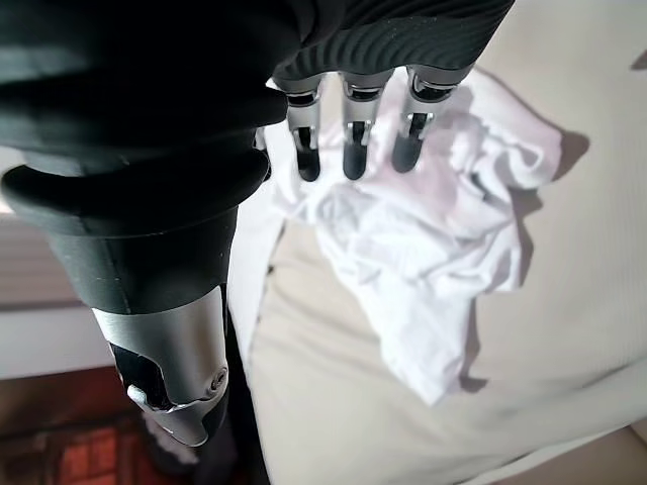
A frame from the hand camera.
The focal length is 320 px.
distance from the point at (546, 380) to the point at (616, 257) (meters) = 0.11
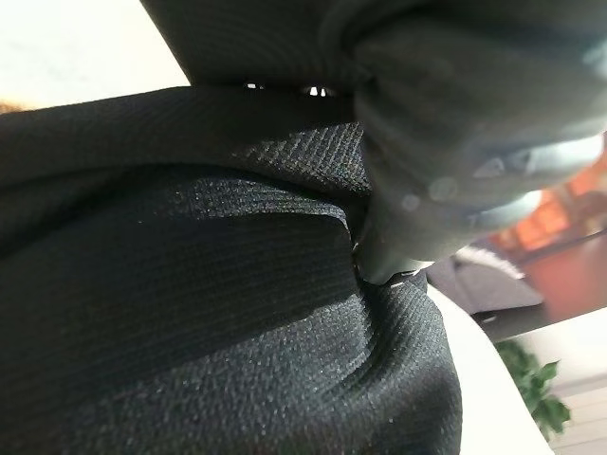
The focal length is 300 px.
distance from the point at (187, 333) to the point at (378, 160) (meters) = 0.06
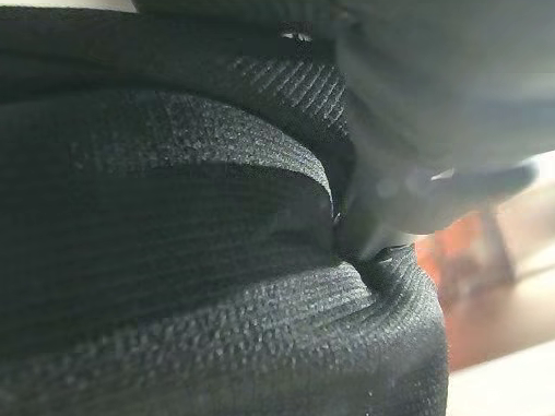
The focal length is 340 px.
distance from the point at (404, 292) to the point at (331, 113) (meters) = 0.04
